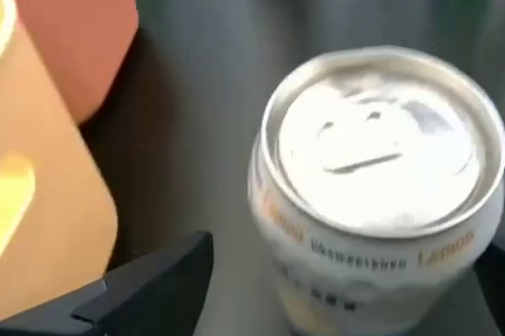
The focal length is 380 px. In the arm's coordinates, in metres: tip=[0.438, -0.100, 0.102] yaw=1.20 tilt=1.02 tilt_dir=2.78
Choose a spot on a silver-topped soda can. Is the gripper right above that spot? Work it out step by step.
Silver-topped soda can: at (375, 184)
Spot straight below the gripper: (345, 251)
Offset right in the image ≈ 0.004 m
Offset up in the image ≈ 0.000 m
Image right, in the arm's axes = (cos(yaw), sin(yaw)) = (cos(1.20), sin(1.20)) = (0.362, 0.932)
Image up, in the arm's axes = (-sin(yaw), cos(yaw)) = (-0.932, 0.362)
Move = offset right * image right + offset up * image up = 0.004 * (0.362, 0.932) + 0.000 * (-0.932, 0.362) = (0.001, 0.004) m
Goal = tip + move = (0.438, -0.100) + (0.001, 0.004) = (0.439, -0.096) m
Length of the move = sqrt(0.001^2 + 0.004^2) = 0.004 m
Lined up (within 0.02 m)? 0.004 < 0.02, so yes
